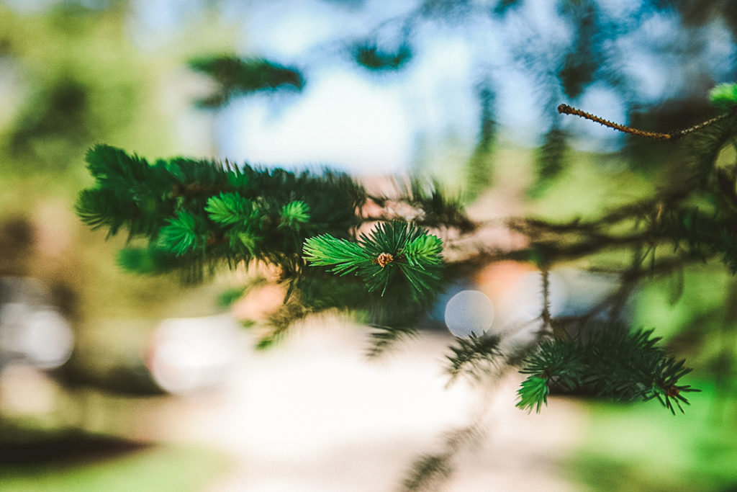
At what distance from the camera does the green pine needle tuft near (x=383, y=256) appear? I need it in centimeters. About 26 centimeters
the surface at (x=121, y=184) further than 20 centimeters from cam Yes
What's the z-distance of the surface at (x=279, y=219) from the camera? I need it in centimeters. About 33 centimeters
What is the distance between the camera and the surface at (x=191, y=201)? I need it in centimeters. About 33 centimeters
